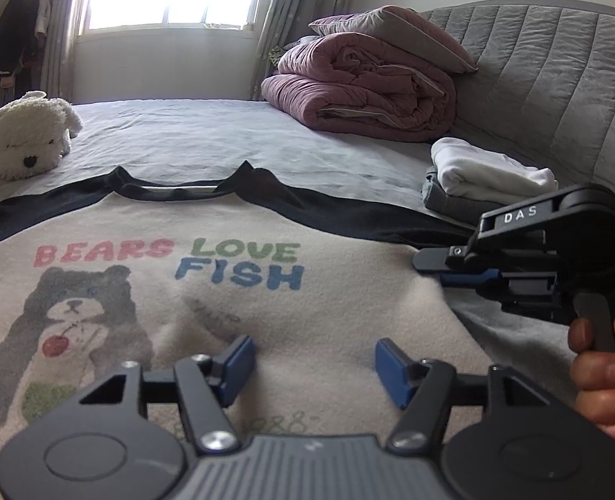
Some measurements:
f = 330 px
Could you tell me how far apart the sweatshirt near (238,309) and the spot at pixel (459,174) really are? Measure in meters.
0.334

Point to the grey quilted headboard, then give the depth in meters.
(557,74), 0.592 meters

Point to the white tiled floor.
Not in this picture

